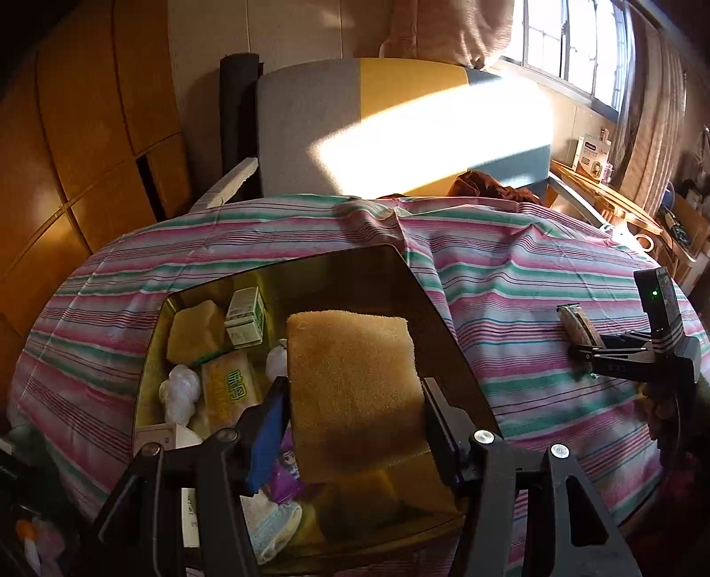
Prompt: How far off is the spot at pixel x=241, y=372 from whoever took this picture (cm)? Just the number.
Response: 23.1

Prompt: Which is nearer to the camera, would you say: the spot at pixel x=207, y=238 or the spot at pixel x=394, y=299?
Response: spot at pixel x=394, y=299

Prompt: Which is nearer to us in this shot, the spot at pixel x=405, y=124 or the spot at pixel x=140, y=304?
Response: spot at pixel x=140, y=304

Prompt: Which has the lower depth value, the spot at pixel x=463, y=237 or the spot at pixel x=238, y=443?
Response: spot at pixel x=238, y=443

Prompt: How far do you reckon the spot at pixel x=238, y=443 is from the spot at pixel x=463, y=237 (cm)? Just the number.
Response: 42.3

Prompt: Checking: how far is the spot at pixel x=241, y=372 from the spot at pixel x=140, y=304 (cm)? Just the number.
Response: 26.3

